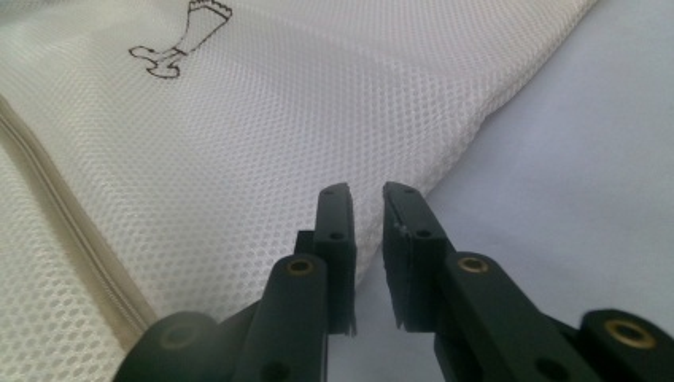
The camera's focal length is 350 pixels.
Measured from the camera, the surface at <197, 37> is 24.6 cm away.
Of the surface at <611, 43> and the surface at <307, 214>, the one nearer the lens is the surface at <307, 214>.
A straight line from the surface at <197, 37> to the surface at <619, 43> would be 26.3 cm long.
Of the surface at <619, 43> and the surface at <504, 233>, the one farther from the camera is the surface at <619, 43>.
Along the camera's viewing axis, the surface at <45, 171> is 17.2 cm out.
